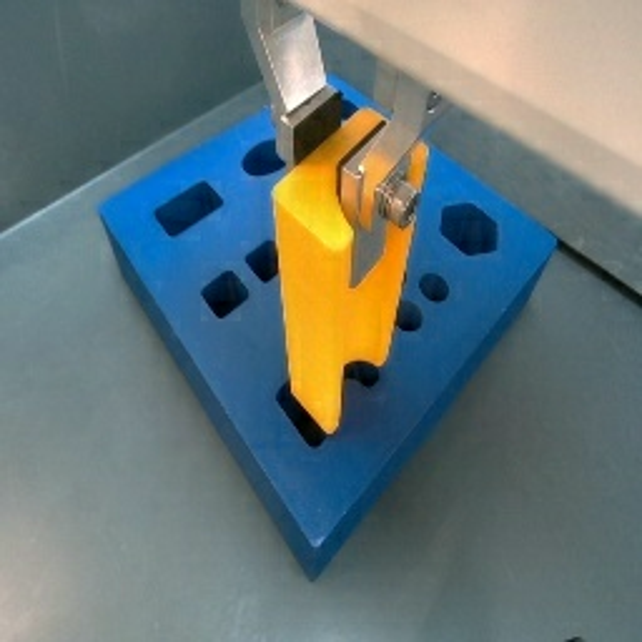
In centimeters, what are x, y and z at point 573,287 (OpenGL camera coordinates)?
(21.2, 2.1, -31.7)

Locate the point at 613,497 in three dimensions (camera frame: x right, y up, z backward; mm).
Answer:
(182, -81, -235)

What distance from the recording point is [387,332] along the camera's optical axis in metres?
0.19

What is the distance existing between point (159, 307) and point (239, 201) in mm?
83

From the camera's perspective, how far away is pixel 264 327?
0.742 feet

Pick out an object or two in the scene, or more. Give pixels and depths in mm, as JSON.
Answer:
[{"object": "board", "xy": [176, 277], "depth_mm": 242}]

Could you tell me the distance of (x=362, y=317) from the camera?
7.10 inches

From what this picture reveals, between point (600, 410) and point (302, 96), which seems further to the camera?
point (600, 410)

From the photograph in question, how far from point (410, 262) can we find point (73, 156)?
305 mm

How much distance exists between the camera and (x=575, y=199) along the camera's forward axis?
1.057 feet

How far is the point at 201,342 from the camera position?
0.22 metres

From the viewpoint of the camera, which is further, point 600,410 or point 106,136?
point 106,136

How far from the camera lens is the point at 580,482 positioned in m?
0.24

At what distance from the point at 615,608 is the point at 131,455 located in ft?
0.92

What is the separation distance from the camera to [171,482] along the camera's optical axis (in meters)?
0.23

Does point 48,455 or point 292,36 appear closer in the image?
point 292,36

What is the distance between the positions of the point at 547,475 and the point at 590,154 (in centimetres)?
22.5

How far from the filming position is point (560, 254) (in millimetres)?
336
